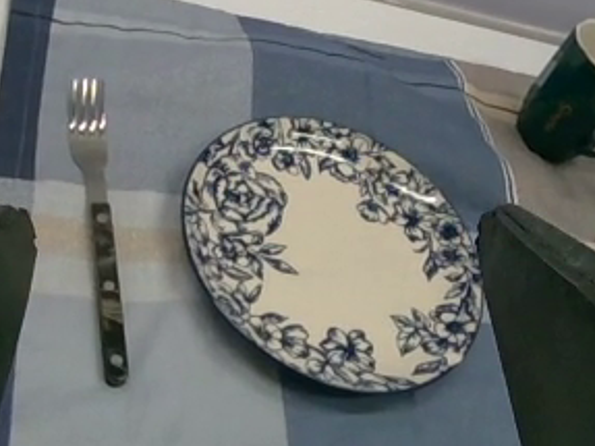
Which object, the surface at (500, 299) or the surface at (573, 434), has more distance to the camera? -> the surface at (500, 299)
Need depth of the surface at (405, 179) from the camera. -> 0.609 m
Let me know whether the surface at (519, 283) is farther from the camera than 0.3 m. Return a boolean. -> false
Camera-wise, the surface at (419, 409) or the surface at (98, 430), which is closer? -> the surface at (98, 430)
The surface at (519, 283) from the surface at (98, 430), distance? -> 0.341 m
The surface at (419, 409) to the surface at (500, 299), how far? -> 0.384 m
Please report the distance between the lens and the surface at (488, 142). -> 0.680 m
